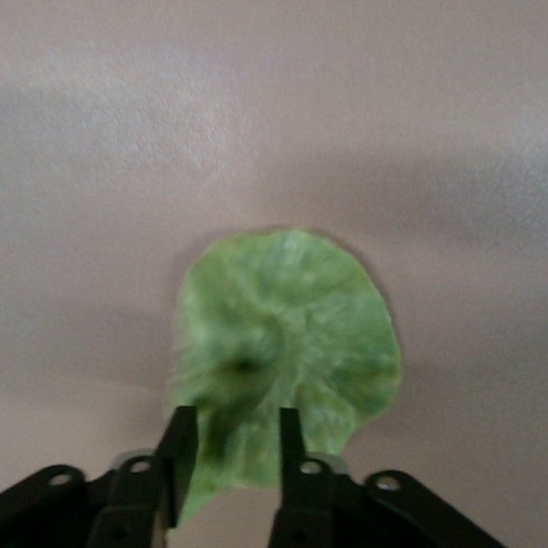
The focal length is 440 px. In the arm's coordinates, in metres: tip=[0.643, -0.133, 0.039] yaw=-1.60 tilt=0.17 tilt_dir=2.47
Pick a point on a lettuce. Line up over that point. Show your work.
Lettuce: at (289, 343)
Where the gripper would land: (242, 424)
Offset right in the picture ≈ 0.018 m
Offset up in the picture ≈ 0.031 m
Picture right, in the arm's axes = (cos(yaw), sin(yaw)) = (cos(-1.60), sin(-1.60)) = (-0.029, -1.000)
Picture up, in the arm's axes = (-sin(yaw), cos(yaw)) = (1.000, -0.029)
Move = offset right * picture right + offset up * picture up = 0.018 * (-0.029, -1.000) + 0.031 * (1.000, -0.029) = (0.030, -0.019) m
Goal = tip + move = (0.643, -0.133) + (0.030, -0.019) = (0.673, -0.152) m
Length of the move = sqrt(0.030^2 + (-0.019)^2) = 0.036 m
Lined up before the move (within 0.02 m)? 0.036 >= 0.02, so no
